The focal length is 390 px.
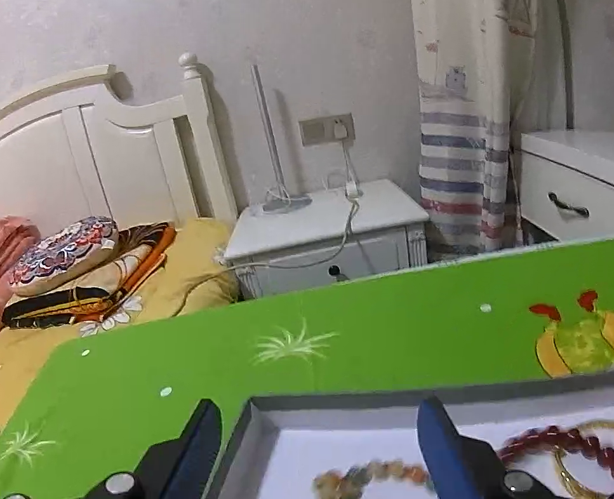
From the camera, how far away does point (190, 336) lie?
0.358 meters

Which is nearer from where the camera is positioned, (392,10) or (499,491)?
(499,491)

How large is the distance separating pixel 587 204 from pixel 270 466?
674mm

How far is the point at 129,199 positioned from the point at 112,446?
3.921ft

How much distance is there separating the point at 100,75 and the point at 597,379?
56.21 inches

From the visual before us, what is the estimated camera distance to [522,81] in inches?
27.80

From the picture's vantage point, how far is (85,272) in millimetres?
916

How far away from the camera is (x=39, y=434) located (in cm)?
25.8

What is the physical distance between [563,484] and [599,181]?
577mm

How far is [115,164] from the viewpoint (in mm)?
1231

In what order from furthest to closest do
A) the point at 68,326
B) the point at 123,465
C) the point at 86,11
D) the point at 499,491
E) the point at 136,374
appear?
the point at 86,11
the point at 68,326
the point at 136,374
the point at 123,465
the point at 499,491

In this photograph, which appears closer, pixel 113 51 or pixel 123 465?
pixel 123 465

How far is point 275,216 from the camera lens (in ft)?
3.874

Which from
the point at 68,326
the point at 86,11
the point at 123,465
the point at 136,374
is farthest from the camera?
the point at 86,11

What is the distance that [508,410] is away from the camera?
0.623ft

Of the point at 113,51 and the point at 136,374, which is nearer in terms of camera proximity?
the point at 136,374

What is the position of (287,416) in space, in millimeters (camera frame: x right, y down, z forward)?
(-12, 101, 224)

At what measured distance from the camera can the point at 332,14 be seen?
1.115 metres

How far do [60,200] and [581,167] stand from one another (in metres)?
1.564

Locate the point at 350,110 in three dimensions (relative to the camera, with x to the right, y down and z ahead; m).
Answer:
(0.138, -0.467, 1.245)

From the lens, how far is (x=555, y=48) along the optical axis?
2.278 ft

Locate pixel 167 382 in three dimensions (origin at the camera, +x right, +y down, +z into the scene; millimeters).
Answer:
(-118, 108, 301)

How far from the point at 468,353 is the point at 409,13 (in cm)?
124.3
